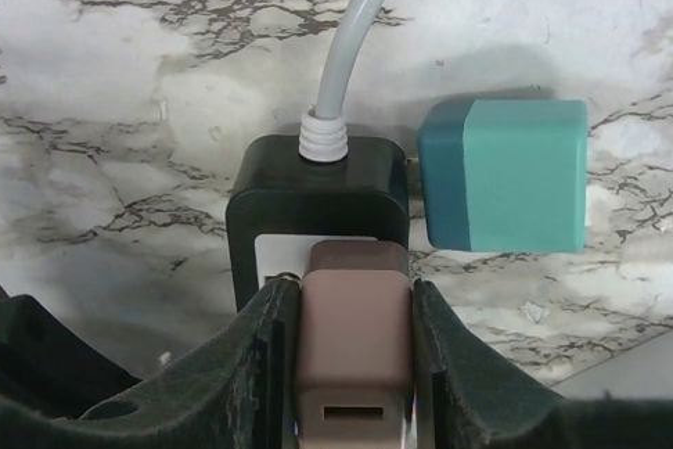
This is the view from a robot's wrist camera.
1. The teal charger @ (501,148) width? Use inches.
1.7 inches
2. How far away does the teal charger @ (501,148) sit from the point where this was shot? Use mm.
162 millimeters
